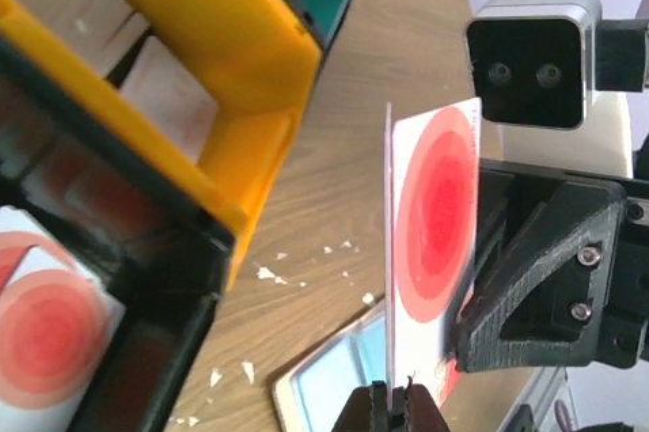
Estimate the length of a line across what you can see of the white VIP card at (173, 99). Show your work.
Real size ≈ 5.2 cm
Edge pixels: (134, 63), (209, 131)
Apparent size = √((209 − 134)² + (131 − 63)²) = 101 px
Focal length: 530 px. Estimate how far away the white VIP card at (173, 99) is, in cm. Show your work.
Distance = focal length × real size / apparent size = 530 × 5.2 / 101 = 27.3 cm
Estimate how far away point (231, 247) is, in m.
0.209
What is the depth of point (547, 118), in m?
0.191
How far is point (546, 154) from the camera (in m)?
0.212
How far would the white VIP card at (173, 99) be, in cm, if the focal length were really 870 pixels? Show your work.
Distance = focal length × real size / apparent size = 870 × 5.2 / 101 = 44.8 cm
